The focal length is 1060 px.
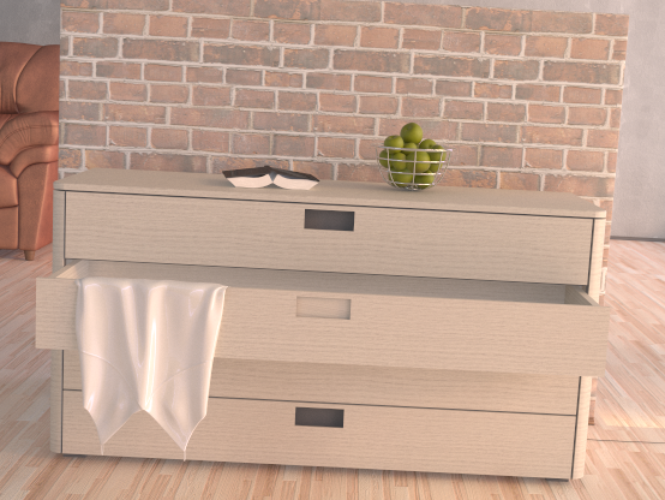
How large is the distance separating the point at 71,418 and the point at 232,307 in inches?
20.6

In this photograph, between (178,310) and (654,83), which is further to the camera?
(654,83)

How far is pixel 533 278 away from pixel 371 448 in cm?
51

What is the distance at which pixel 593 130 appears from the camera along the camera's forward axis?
2669 millimetres

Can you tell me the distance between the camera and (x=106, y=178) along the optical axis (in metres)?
2.39

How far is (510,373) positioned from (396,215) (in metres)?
0.42

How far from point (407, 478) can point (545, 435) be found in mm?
316

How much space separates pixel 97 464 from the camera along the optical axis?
7.69 ft

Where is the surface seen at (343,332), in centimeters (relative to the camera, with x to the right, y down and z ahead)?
(2, 16, 208)

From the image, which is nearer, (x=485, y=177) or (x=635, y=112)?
(x=485, y=177)

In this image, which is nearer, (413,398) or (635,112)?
(413,398)

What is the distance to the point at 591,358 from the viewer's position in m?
2.08

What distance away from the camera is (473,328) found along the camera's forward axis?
2072 millimetres

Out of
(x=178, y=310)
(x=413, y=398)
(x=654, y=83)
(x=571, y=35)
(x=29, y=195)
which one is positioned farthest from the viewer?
(x=654, y=83)

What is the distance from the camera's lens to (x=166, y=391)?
2.10 metres

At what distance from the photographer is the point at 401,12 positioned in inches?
104

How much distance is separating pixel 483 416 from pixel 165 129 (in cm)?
107

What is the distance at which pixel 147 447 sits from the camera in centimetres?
234

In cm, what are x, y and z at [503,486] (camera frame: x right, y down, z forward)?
(37, 52, 233)

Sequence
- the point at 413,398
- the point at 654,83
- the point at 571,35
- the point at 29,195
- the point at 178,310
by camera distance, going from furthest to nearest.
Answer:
the point at 654,83, the point at 29,195, the point at 571,35, the point at 413,398, the point at 178,310

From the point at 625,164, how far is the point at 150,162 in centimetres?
425

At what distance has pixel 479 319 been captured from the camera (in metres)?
2.07

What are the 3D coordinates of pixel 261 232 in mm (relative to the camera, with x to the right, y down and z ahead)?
(-151, -37, 2263)
